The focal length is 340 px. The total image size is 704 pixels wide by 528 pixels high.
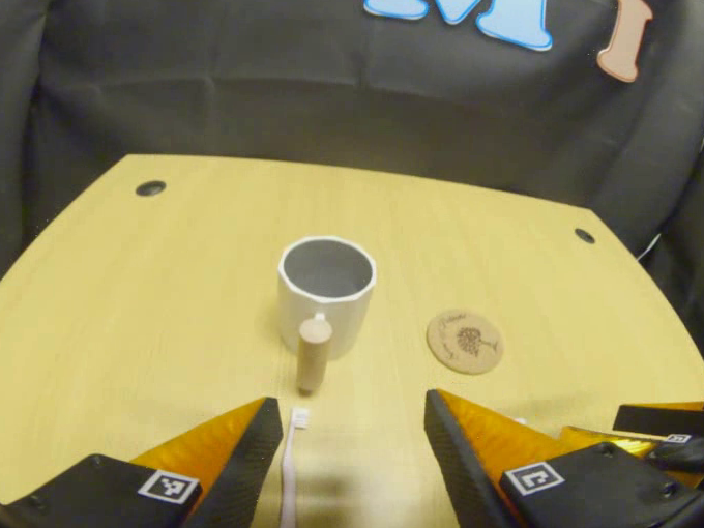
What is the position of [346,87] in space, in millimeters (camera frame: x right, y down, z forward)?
(-8, -393, 567)

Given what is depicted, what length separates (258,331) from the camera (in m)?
0.318

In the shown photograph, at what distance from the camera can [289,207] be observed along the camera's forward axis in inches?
20.07

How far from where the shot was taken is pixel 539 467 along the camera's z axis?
0.067 metres

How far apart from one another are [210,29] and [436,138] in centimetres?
54.6

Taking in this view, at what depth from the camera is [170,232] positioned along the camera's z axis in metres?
0.412

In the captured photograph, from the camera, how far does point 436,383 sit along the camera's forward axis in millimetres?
303

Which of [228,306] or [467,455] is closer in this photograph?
[467,455]

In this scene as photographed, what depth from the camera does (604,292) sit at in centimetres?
46.8

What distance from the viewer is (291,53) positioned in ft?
1.687

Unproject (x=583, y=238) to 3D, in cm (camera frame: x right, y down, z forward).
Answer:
(52.2, -6.0, 61.4)

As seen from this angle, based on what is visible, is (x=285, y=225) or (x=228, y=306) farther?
(x=285, y=225)

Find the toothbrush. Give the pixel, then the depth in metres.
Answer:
(287,491), 0.195 metres

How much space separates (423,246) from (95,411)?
0.474 metres

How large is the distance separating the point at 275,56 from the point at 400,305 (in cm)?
57.0

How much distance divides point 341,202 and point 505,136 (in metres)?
0.416

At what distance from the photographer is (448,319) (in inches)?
14.52

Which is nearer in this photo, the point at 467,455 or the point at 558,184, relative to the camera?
the point at 467,455
